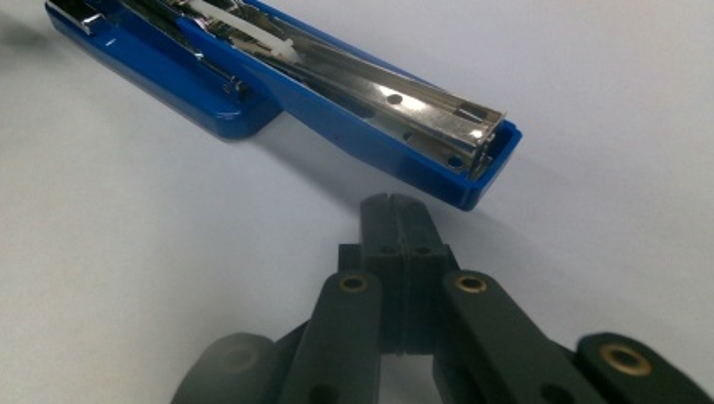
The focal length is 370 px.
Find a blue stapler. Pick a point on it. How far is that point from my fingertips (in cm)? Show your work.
Where the fingertips would meet: pixel (385, 222), depth ≈ 11.2 cm
Blue stapler: pixel (239, 64), depth ≈ 11.6 cm
Forward = object depth - fingertip depth = 11.6 - 11.2 = 0.4 cm
Right of the fingertips ≈ -4.6 cm
Down from the fingertips ≈ -5.0 cm
Straight-line distance = sqrt(forward^2 + right^2 + down^2) = sqrt(0.4^2 + (-4.6)^2 + (-5.0)^2) = 6.8 cm
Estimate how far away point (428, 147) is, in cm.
9.0
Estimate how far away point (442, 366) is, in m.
0.071
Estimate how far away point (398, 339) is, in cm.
7.4
